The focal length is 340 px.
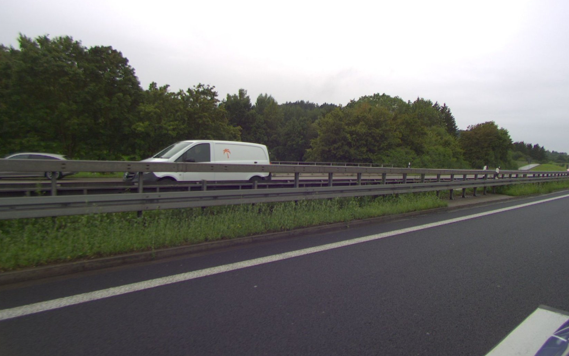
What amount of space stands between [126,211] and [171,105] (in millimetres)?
23654

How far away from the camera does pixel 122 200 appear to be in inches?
239

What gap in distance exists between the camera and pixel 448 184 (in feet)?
45.6

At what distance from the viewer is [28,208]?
5.22 meters

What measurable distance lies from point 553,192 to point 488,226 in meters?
16.4

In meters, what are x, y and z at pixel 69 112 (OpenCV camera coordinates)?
(-14.58, -4.28, 23.19)

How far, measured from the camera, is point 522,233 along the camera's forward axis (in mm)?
7769

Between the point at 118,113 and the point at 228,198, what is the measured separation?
2140 centimetres

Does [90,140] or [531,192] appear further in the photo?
[90,140]

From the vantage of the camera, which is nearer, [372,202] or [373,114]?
[372,202]

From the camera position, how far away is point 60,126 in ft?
86.2

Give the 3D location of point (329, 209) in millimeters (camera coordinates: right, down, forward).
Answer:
(1189, 805, 8995)

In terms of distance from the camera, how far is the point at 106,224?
5937 millimetres

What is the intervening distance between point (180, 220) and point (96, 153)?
22024mm

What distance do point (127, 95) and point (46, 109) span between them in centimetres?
541

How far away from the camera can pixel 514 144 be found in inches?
2818

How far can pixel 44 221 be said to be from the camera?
5181 millimetres

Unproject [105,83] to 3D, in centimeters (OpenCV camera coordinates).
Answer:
(-1284, -654, 2451)

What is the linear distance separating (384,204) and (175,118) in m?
21.8

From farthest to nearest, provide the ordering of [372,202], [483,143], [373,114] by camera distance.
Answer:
[483,143], [373,114], [372,202]

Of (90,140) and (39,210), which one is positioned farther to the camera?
(90,140)

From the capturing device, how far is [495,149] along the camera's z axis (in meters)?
67.0

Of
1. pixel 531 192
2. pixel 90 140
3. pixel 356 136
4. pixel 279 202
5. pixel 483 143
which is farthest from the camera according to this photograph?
pixel 483 143
